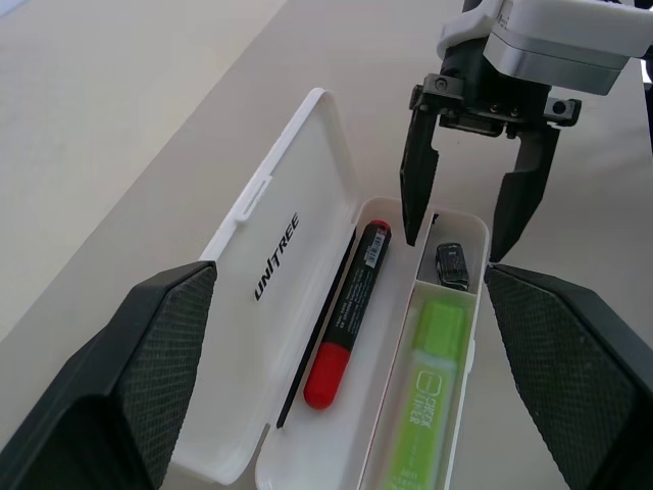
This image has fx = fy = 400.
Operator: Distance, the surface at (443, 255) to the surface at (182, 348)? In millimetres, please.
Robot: About 201 mm
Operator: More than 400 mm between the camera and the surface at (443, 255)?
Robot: No
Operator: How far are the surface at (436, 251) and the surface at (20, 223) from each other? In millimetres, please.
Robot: About 316 mm
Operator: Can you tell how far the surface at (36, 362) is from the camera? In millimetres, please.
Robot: About 245 mm
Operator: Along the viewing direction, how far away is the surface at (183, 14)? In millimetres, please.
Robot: About 479 mm
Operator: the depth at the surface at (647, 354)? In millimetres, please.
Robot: About 61 mm
